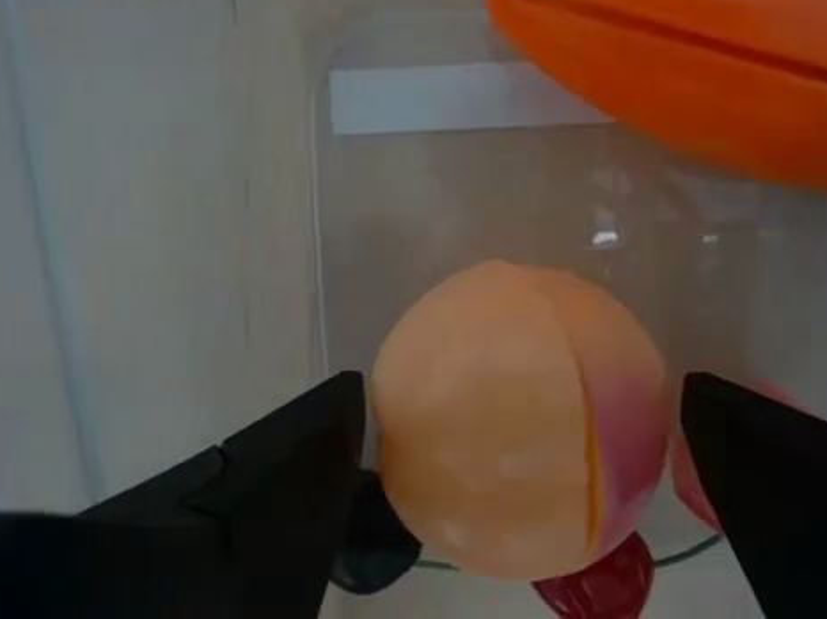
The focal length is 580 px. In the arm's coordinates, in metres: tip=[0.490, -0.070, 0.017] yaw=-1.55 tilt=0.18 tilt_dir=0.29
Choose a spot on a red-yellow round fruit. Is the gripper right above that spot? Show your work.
Red-yellow round fruit: pixel (513, 431)
Going straight down, the gripper lands at: (527, 405)
Error right in the image ≈ -0.003 m
Error up in the image ≈ 0.002 m
Image right, in the arm's axes = (cos(yaw), sin(yaw)) = (cos(-1.55), sin(-1.55)) = (0.021, -1.000)
Image up, in the arm's axes = (-sin(yaw), cos(yaw)) = (1.000, 0.021)
Move = error right · image right + error up · image up = -0.003 · (0.021, -1.000) + 0.002 · (1.000, 0.021) = (0.002, 0.003) m
Target = tip + move = (0.490, -0.070) + (0.002, 0.003) = (0.492, -0.067) m
Distance to move = √(0.002² + 0.003²) = 0.004 m
Lined up (within 0.02 m)? 0.004 < 0.02, so yes
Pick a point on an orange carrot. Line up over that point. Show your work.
Orange carrot: pixel (755, 70)
Going straight down, the gripper lands at: (527, 405)
Error right in the image ≈ 0.029 m
Error up in the image ≈ 0.055 m
Image right, in the arm's axes = (cos(yaw), sin(yaw)) = (cos(-1.55), sin(-1.55)) = (0.021, -1.000)
Image up, in the arm's axes = (-sin(yaw), cos(yaw)) = (1.000, 0.021)
Move = error right · image right + error up · image up = 0.029 · (0.021, -1.000) + 0.055 · (1.000, 0.021) = (0.056, -0.028) m
Target = tip + move = (0.490, -0.070) + (0.056, -0.028) = (0.546, -0.098) m
Distance to move = √(0.056² + (-0.028)²) = 0.063 m
Lined up before moving (within 0.02 m)? 0.063 ≥ 0.02, so no
